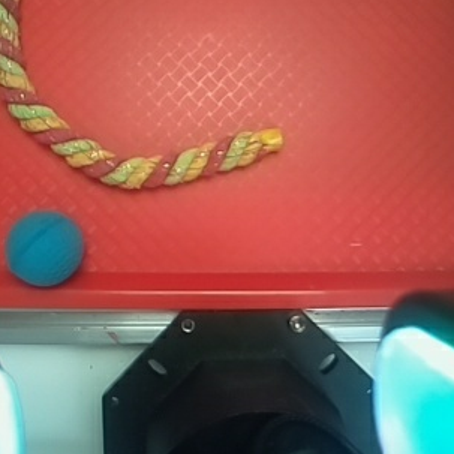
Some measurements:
* **width of the blue ball near (45, 249):** 3.9 cm
* **camera-to-tray near (197, 280) distance:** 27.4 cm
* **measured depth of the blue ball near (45, 249):** 24.5 cm
* **the tray near (197, 280) → the blue ball near (45, 249) length:** 8.3 cm
